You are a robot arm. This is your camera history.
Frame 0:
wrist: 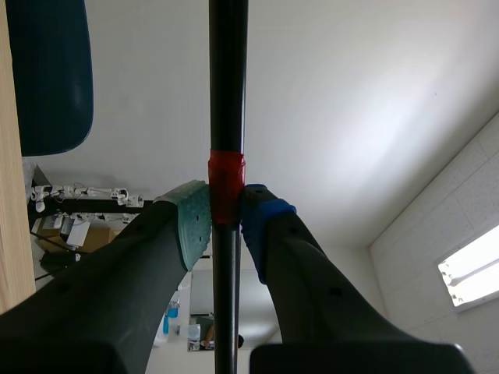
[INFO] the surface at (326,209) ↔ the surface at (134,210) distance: 1.36 m
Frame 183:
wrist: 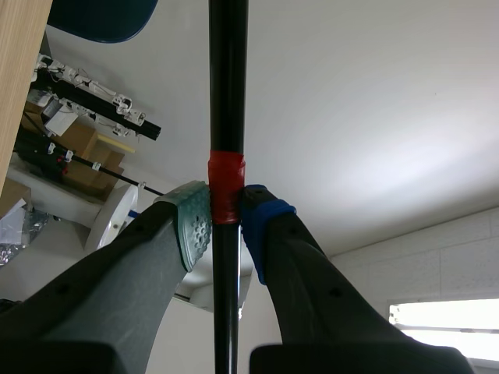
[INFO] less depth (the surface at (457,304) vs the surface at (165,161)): The surface at (457,304)
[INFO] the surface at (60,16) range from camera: 0.44 m
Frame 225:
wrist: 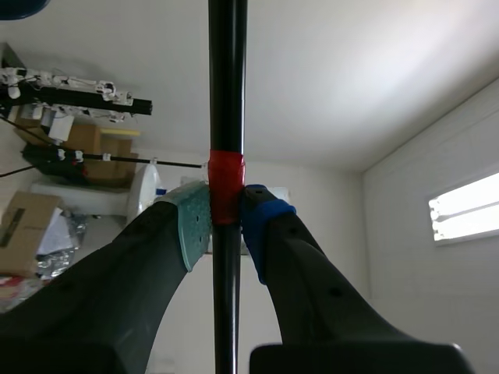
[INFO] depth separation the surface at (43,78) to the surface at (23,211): 0.24 m
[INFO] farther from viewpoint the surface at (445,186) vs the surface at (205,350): The surface at (205,350)
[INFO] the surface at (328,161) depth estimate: 2.68 m
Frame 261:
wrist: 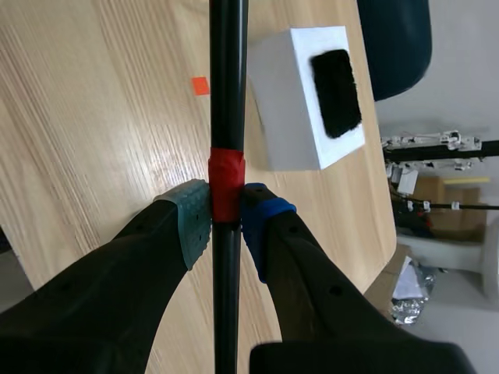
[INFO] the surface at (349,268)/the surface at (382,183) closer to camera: The surface at (349,268)
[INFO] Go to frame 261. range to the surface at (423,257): 2.26 m
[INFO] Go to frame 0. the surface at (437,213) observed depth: 2.02 m
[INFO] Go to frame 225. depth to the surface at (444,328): 1.77 m
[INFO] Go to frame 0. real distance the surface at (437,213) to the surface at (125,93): 2.01 m
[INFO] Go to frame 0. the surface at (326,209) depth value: 2.31 m
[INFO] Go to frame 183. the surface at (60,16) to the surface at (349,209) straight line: 1.96 m
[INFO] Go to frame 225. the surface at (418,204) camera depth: 2.10 m
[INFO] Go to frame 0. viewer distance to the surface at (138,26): 1.14 m
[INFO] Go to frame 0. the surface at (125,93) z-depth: 1.39 m
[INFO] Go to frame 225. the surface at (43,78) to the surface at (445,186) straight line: 2.38 m
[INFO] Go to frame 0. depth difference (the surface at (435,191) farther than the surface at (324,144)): 0.33 m
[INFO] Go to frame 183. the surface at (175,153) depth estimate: 2.16 m
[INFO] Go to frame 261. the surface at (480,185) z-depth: 2.20 m
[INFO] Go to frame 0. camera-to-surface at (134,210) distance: 1.92 m
